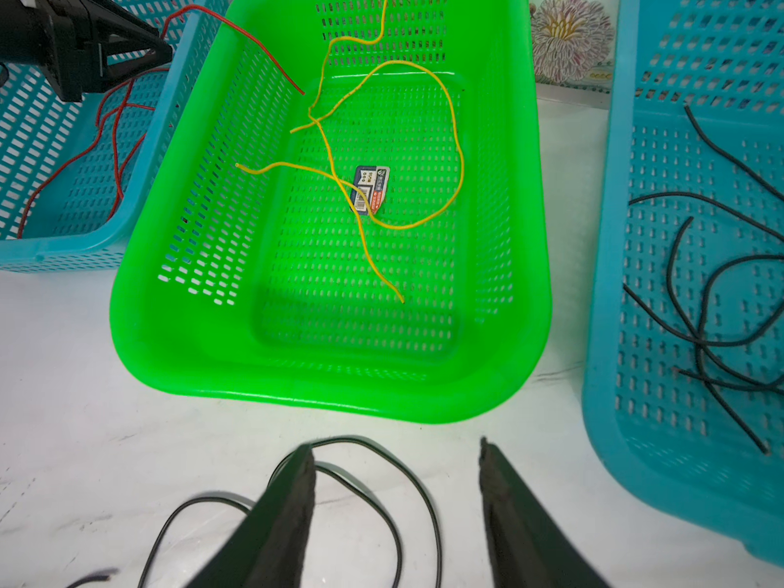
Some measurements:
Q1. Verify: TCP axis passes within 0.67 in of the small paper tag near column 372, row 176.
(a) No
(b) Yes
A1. a

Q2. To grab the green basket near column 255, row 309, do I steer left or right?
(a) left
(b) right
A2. a

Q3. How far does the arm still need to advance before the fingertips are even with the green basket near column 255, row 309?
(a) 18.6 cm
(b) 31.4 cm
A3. a

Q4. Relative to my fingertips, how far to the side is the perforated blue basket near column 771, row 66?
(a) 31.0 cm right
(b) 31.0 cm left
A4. a

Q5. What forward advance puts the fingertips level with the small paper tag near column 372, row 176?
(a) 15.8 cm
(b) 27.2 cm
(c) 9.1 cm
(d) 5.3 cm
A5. b

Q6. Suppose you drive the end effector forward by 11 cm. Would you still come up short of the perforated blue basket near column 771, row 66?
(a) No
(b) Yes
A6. b

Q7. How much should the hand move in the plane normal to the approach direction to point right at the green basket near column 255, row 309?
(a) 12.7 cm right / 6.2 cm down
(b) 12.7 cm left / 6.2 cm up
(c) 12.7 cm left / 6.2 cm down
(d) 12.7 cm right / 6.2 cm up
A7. c

